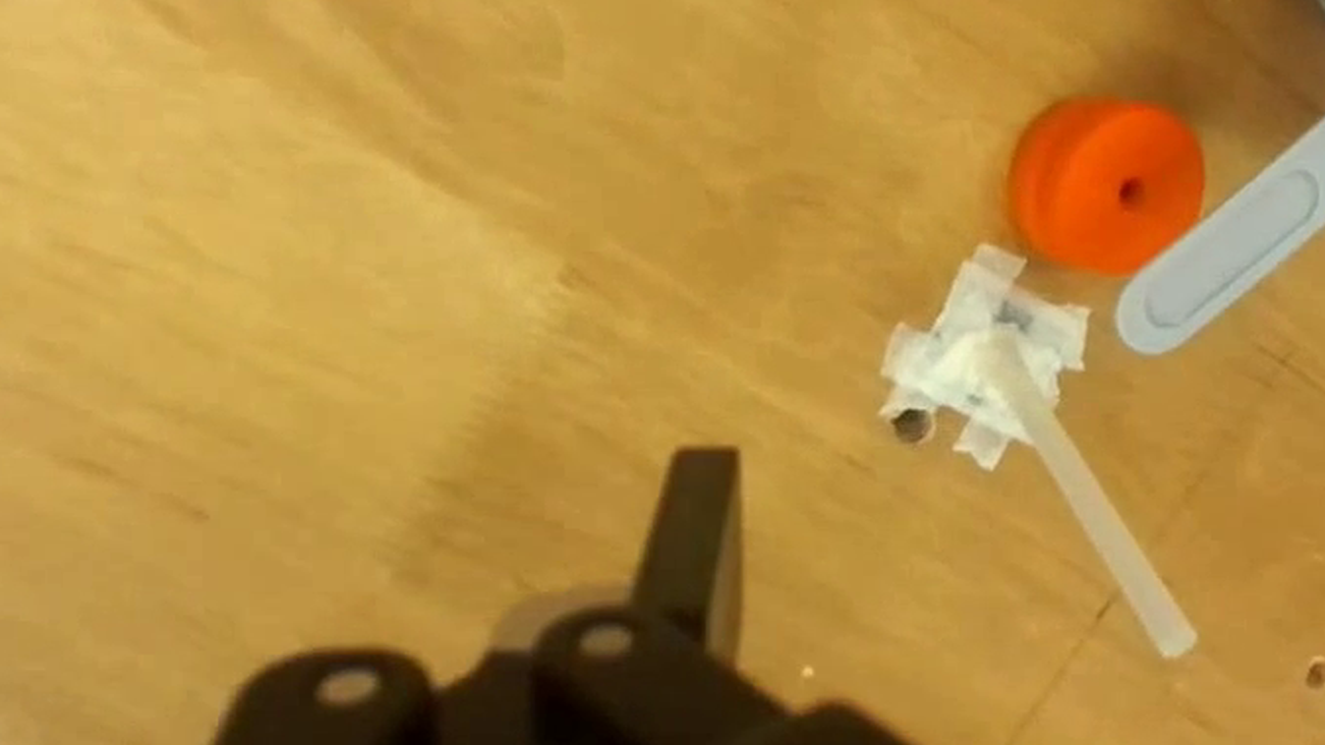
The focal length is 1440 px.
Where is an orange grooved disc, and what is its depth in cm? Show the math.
Position in the image: (1105, 183)
Edge pixels: (1007, 186), (1202, 186)
Size in pixels = 1202 - 1007 = 195 px
Actual size ≈ 4.1 cm
Distance = focal length × actual size / size in pixels = 1440 × 4.1 / 195 = 30.3 cm
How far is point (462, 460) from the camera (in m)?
0.29
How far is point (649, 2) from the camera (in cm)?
27.3
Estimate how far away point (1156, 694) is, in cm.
38.3
